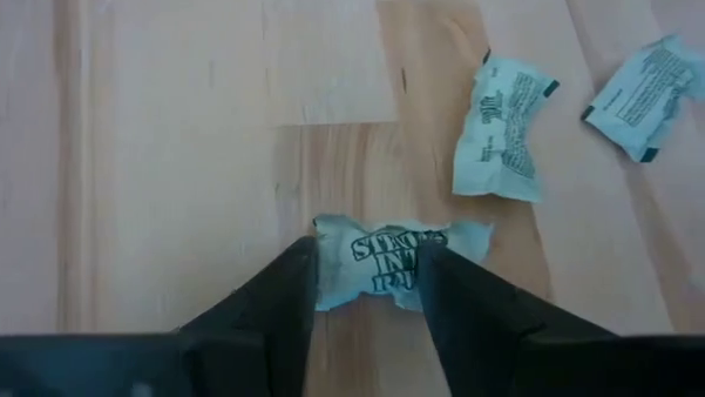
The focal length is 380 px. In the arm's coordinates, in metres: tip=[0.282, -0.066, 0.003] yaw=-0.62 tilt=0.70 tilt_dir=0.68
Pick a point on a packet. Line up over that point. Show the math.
Packet: pixel (367, 260)
Going straight down, the gripper lands at: (368, 255)
Gap right in the image ≈ -0.001 m
Gap up in the image ≈ -0.002 m
Image right, in the arm's axes = (cos(yaw), sin(yaw)) = (cos(-0.62), sin(-0.62)) = (0.814, -0.581)
Image up, in the arm's axes = (-sin(yaw), cos(yaw)) = (0.581, 0.814)
Move = gap right · image right + gap up · image up = -0.001 · (0.814, -0.581) + (-0.002) · (0.581, 0.814) = (-0.002, -0.001) m
Target = tip + move = (0.282, -0.066) + (-0.002, -0.001) = (0.280, -0.067) m
Length of the move = √((-0.002)² + (-0.001)²) = 0.002 m
Already lined up (within 0.02 m)? 0.002 < 0.02, so yes
